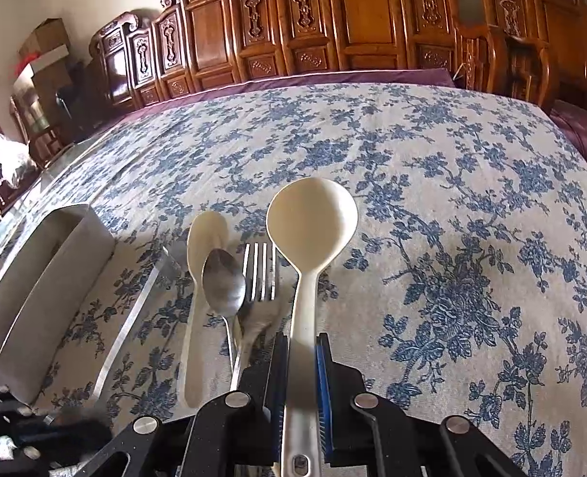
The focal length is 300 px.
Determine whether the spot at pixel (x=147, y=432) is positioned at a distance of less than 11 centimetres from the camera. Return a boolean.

True

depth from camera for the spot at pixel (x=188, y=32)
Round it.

The z-distance from the camera to the spot at pixel (x=188, y=32) is 111 centimetres.

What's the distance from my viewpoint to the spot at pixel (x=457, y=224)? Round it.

Measured from the camera, the spot at pixel (x=457, y=224) is 20 centimetres away.

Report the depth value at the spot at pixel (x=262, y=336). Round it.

Relative to the camera, the spot at pixel (x=262, y=336) sits at a depth of 17 centimetres.

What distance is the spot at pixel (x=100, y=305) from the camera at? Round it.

The distance from the camera to the spot at pixel (x=100, y=305) is 22 centimetres.

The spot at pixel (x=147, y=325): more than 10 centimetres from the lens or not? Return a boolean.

True

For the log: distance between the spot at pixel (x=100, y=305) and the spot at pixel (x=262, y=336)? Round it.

As the crow flies, the spot at pixel (x=100, y=305) to the spot at pixel (x=262, y=336) is 16 centimetres.

